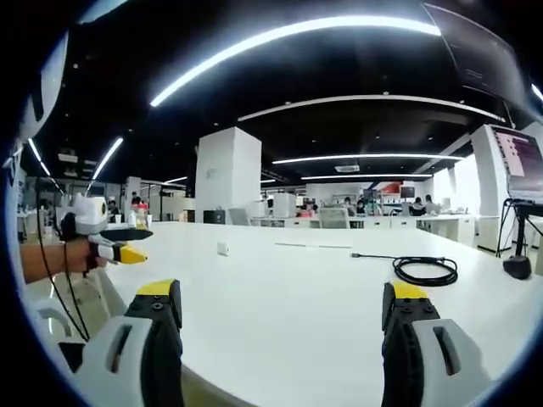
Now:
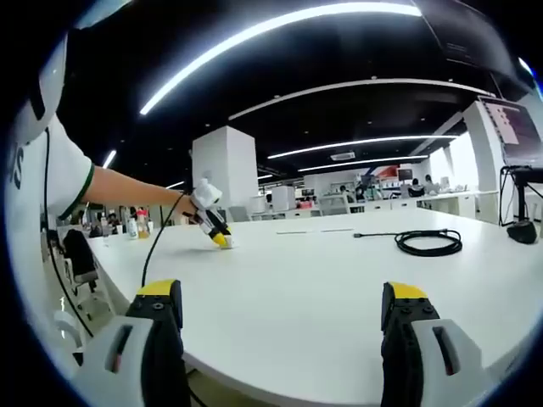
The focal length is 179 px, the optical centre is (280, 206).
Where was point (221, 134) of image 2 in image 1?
[228, 134]
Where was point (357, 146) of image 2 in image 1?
[363, 159]
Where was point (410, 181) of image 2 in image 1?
[411, 200]
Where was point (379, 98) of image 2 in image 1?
[389, 114]
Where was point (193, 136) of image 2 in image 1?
[201, 133]
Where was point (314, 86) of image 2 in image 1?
[326, 96]
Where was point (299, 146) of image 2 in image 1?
[305, 154]
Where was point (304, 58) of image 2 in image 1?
[319, 67]
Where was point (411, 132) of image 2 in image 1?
[417, 150]
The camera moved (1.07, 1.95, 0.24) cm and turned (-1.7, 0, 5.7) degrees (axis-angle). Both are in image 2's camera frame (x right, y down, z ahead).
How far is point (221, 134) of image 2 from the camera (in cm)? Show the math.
Match in image 1: (228, 134)
Lens distortion: too large to triangulate
Depth ≈ 326.8 cm
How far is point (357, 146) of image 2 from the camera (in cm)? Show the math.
Match in image 1: (363, 159)
Lens distortion: too large to triangulate
Depth ≈ 500.5 cm
